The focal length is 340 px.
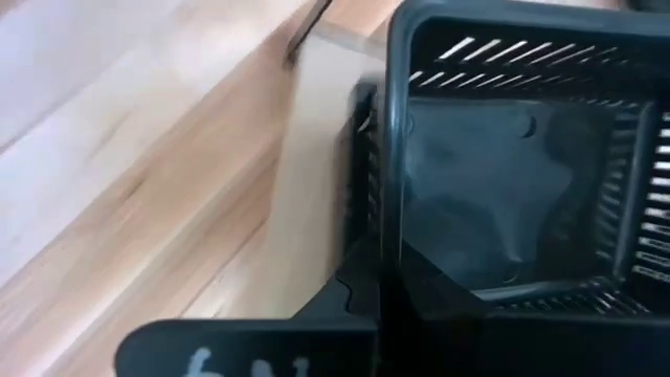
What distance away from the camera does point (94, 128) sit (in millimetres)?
182

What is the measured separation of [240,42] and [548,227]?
0.706 feet

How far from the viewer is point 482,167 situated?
17.7 cm

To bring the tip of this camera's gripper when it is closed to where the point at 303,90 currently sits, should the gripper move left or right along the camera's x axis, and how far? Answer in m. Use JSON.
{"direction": "left", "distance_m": 0.030}

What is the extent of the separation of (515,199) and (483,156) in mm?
33

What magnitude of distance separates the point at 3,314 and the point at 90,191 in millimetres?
73

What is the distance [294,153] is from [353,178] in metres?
0.037

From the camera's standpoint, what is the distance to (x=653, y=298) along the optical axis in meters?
0.185

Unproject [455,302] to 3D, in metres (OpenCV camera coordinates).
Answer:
(0.022, 0.021, 0.063)

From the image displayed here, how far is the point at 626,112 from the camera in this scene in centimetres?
19.1

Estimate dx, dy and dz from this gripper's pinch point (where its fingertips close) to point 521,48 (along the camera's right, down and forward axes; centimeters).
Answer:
(5.1, -6.6, 0.4)

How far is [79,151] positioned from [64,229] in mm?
43

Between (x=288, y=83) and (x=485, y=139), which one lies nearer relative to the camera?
(x=485, y=139)

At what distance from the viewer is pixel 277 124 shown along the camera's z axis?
22.2cm

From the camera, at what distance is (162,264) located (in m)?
0.199

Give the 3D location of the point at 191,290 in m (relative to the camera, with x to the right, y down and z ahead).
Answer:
(-0.090, 0.061, 0.205)

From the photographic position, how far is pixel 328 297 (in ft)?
0.210

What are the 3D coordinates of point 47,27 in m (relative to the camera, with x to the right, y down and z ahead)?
(-0.150, -0.083, 0.172)

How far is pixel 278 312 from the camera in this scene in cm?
20.2

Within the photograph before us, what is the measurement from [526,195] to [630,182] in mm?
68

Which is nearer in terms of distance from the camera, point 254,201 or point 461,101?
point 461,101

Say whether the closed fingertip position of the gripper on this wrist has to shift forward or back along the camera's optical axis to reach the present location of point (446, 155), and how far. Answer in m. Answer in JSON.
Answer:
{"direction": "forward", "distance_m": 0.062}

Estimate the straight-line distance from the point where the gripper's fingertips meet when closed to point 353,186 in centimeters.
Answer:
8.9

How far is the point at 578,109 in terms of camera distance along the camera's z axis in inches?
7.28
